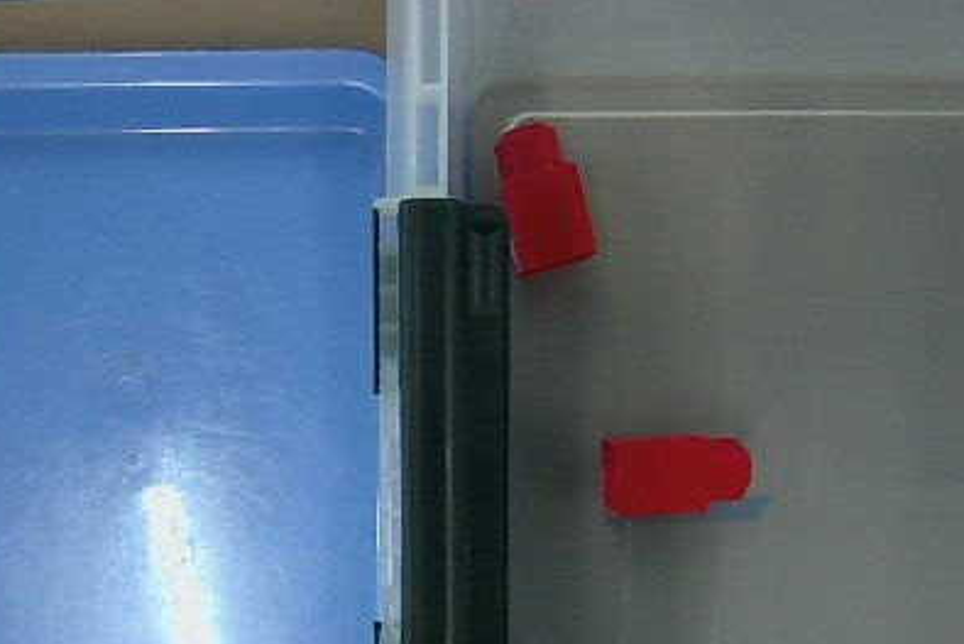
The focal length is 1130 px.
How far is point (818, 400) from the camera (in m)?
0.489
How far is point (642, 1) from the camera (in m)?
0.477
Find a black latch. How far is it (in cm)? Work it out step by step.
Position in the image: (453, 277)
Endpoints: (402, 509), (505, 509)
Size in pixels = 505 − 402 = 103 px
Actual size ≈ 3.1 cm
Distance = focal length × actual size / size in pixels = 1130 × 3.1 / 103 = 34.0 cm
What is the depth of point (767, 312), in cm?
48.7
